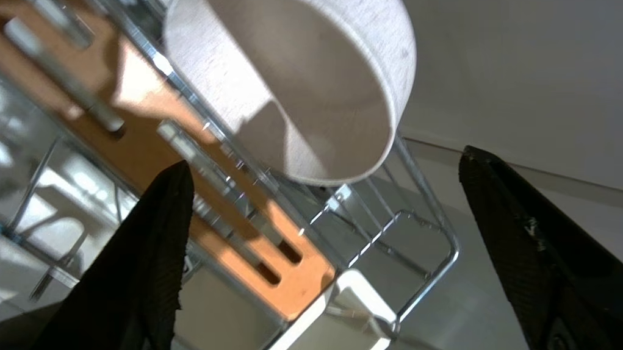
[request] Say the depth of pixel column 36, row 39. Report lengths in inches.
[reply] 6.0 inches
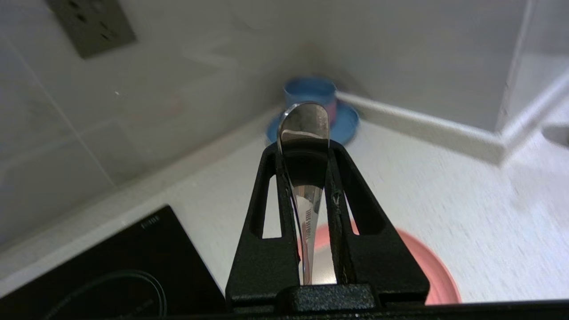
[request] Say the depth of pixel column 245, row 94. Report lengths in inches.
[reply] 25.8 inches
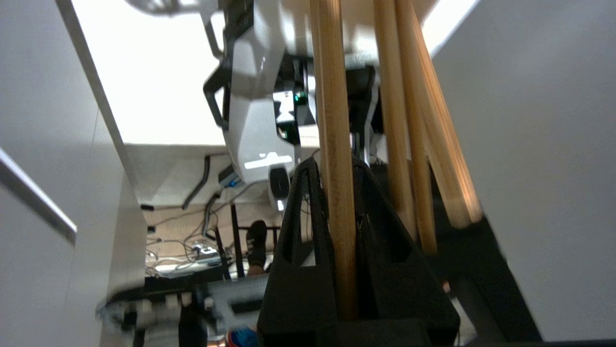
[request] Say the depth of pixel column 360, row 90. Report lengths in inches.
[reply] 27.9 inches
